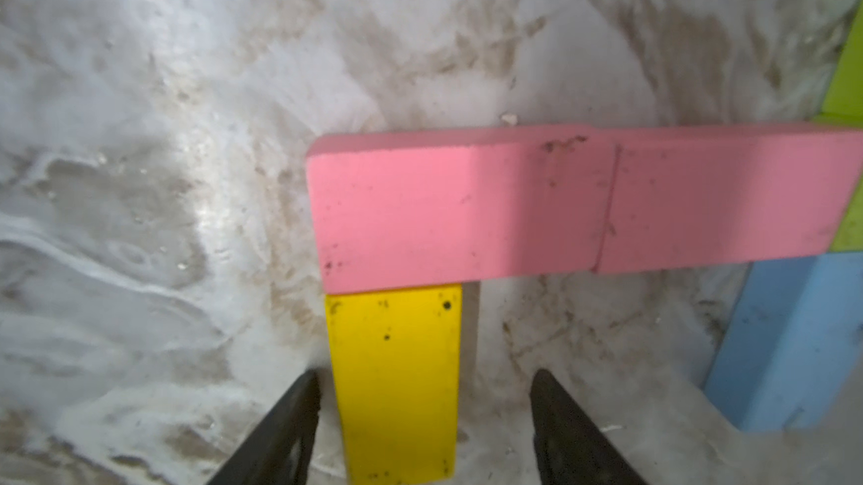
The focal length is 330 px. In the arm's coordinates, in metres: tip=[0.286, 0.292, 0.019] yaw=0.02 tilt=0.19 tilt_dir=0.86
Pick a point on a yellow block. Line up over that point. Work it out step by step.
Yellow block: at (395, 385)
Going straight down, the gripper lands at: (428, 390)
Gap right in the picture ≈ -0.010 m
Gap up in the picture ≈ 0.014 m
Picture right, in the arm's axes = (cos(yaw), sin(yaw)) = (cos(0.02), sin(0.02)) = (1.000, 0.020)
Picture up, in the arm's axes = (-sin(yaw), cos(yaw)) = (-0.020, 1.000)
Move = gap right * picture right + gap up * picture up = -0.010 * (1.000, 0.020) + 0.014 * (-0.020, 1.000) = (-0.010, 0.014) m
New position = tip + move = (0.286, 0.292) + (-0.010, 0.014) = (0.276, 0.306) m
Distance to move = sqrt((-0.010)^2 + 0.014^2) = 0.017 m
Lined up before moving (within 0.02 m)? 0.017 < 0.02, so yes
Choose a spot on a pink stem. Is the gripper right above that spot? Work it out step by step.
Pink stem: at (574, 204)
Going straight down, the gripper lands at: (428, 390)
Gap right in the picture ≈ 0.028 m
Gap up in the picture ≈ 0.055 m
Picture right, in the arm's axes = (cos(yaw), sin(yaw)) = (cos(0.02), sin(0.02)) = (1.000, 0.020)
Picture up, in the arm's axes = (-sin(yaw), cos(yaw)) = (-0.020, 1.000)
Move = gap right * picture right + gap up * picture up = 0.028 * (1.000, 0.020) + 0.055 * (-0.020, 1.000) = (0.027, 0.056) m
New position = tip + move = (0.286, 0.292) + (0.027, 0.056) = (0.313, 0.348) m
Distance to move = sqrt(0.027^2 + 0.056^2) = 0.062 m
Lined up (within 0.02 m)? 0.062 >= 0.02, so no
